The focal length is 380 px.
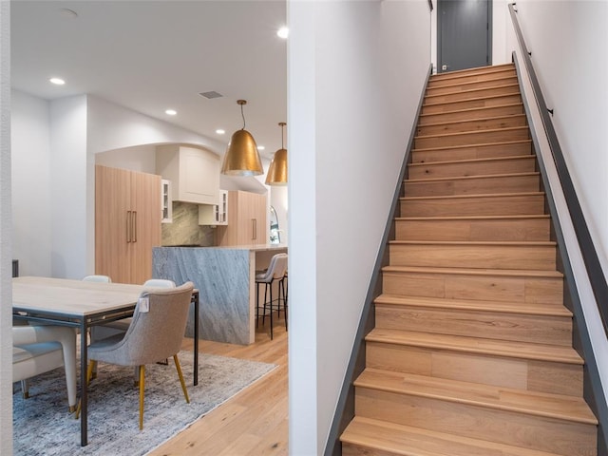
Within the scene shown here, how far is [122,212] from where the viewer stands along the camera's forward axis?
4.96 m

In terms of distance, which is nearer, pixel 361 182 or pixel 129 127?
pixel 361 182

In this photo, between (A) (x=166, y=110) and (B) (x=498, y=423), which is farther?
(A) (x=166, y=110)

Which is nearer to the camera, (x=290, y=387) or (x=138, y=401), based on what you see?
(x=290, y=387)

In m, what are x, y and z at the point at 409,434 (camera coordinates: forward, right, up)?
(1.81, 0.50, -0.97)

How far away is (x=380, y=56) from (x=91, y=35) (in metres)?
2.39

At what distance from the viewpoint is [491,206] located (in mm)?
2957

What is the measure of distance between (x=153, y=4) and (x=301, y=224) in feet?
7.26

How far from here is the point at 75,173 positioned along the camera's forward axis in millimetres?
4559

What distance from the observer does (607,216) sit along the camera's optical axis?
1.57 metres

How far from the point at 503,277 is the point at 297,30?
1801mm

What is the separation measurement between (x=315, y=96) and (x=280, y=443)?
185cm

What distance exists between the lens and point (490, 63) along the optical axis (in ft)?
21.1

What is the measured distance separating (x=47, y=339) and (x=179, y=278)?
6.56 feet

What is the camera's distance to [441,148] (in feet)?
11.6

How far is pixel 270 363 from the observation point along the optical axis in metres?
3.44

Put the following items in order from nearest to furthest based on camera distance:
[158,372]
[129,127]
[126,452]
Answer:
1. [126,452]
2. [158,372]
3. [129,127]

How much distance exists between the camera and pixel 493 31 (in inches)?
254

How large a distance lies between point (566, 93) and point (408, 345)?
5.64ft

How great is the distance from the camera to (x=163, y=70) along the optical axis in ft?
12.8

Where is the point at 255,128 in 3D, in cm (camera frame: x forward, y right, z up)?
(612, -78, 158)

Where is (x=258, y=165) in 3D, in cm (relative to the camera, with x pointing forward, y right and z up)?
(447, -52, 72)

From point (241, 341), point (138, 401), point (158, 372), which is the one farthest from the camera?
point (241, 341)
